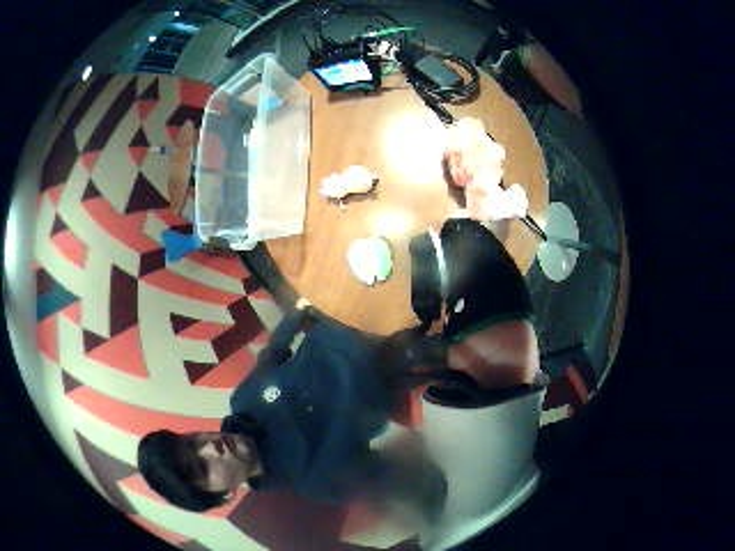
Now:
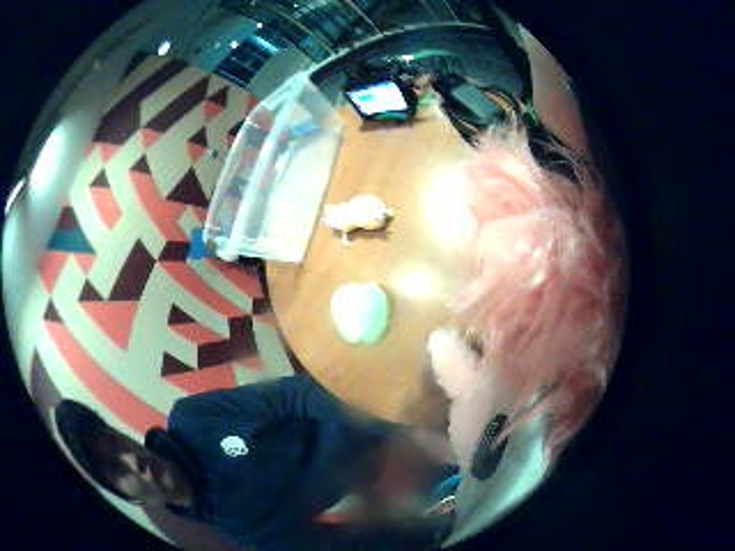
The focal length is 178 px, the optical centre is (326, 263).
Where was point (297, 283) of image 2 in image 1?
[304, 252]
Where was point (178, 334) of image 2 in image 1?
[188, 339]
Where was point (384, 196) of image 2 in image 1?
[367, 162]
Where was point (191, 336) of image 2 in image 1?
[201, 336]
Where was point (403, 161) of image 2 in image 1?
[377, 129]
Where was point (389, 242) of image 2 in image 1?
[379, 200]
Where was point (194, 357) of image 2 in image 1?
[211, 353]
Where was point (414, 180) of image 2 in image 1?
[391, 145]
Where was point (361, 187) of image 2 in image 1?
[342, 155]
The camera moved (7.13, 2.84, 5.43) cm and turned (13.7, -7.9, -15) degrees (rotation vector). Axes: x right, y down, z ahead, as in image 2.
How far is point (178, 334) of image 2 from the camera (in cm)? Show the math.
Match in image 1: (188, 339)
Lens distortion: too large to triangulate
Estimated depth ≈ 110.6 cm
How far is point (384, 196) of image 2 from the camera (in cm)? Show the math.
Match in image 1: (367, 162)
Lens distortion: too large to triangulate
Estimated depth ≈ 31.1 cm
